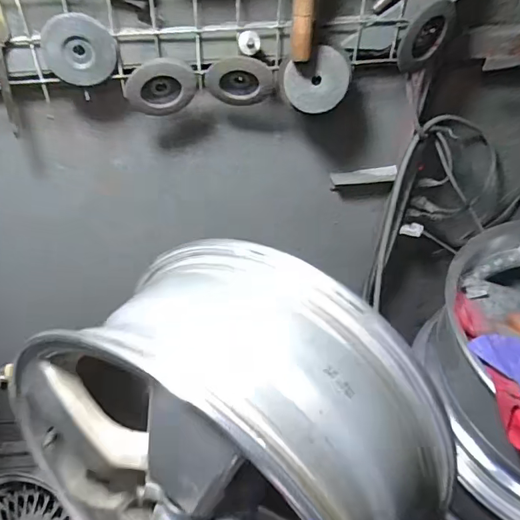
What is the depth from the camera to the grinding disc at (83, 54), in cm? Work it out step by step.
Edge pixels: (41, 48), (117, 48)
Real size across the view ≈ 10.1 cm
Size in the image = 117 - 41 = 76 px
Focal length ≈ 460 px
Depth = focal length × real size / size in the image = 460 × 10.1 / 76 = 61.1 cm
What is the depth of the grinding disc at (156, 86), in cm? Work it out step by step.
Edge pixels: (124, 86), (197, 86)
Real size across the view ≈ 10.3 cm
Size in the image = 197 - 124 = 73 px
Depth = focal length × real size / size in the image = 460 × 10.3 / 73 = 64.9 cm
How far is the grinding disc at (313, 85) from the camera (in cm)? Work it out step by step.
Edge pixels: (282, 79), (350, 79)
Real size across the view ≈ 9.7 cm
Size in the image = 350 - 282 = 68 px
Depth = focal length × real size / size in the image = 460 × 9.7 / 68 = 65.6 cm
